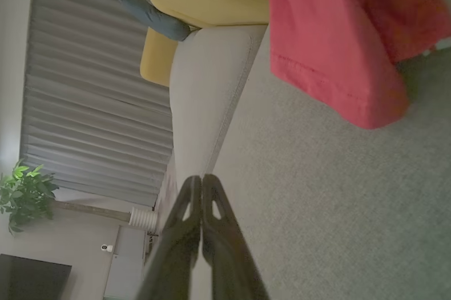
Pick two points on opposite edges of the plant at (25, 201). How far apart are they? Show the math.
Real span ≈ 75.2 cm
Edges: (20, 232), (31, 170)
Apparent span = √((31 − 20)² + (232 − 170)²) = 63 px
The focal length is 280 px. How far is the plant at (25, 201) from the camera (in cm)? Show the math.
Depth = focal length × real span ÷ apparent span = 280 × 75.2 ÷ 63 = 334.2 cm
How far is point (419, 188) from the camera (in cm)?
13.6
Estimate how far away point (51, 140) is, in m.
3.981
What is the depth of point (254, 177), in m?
0.295
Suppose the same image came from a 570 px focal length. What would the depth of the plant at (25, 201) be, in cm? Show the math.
Depth = focal length × real span ÷ apparent span = 570 × 75.2 ÷ 63 = 680.4 cm
